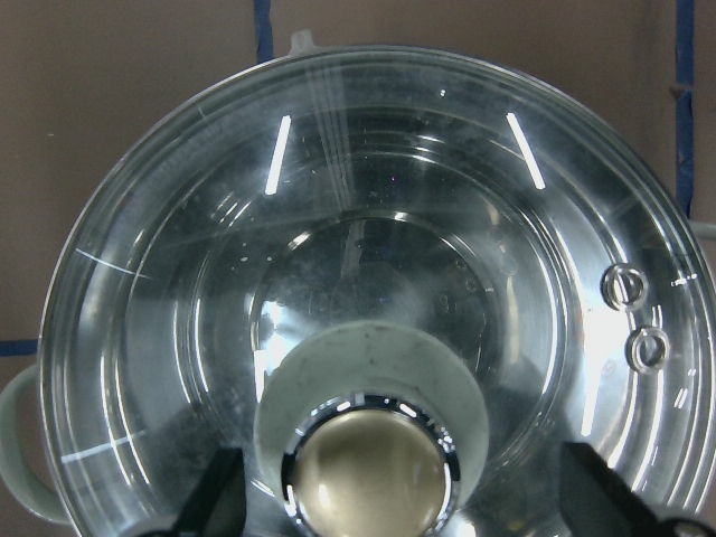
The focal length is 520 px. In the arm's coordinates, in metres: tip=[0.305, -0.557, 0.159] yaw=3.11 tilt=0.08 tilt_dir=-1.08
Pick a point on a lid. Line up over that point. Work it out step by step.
Lid: at (455, 184)
Spot straight below the gripper: (398, 455)
Offset right in the image ≈ 0.031 m
Offset up in the image ≈ 0.093 m
Image right, in the arm's axes = (cos(yaw), sin(yaw)) = (cos(3.11), sin(3.11)) = (-1.000, 0.032)
Image up, in the arm's axes = (-sin(yaw), cos(yaw)) = (-0.032, -1.000)
Move = offset right × image right + offset up × image up = 0.031 × (-1.000, 0.032) + 0.093 × (-0.032, -1.000) = (-0.034, -0.092) m
Target = tip + move = (0.305, -0.557) + (-0.034, -0.092) = (0.271, -0.649) m
Length of the move = √((-0.034)² + (-0.092)²) = 0.098 m
Lined up before the move (within 0.02 m)? 0.098 ≥ 0.02, so no
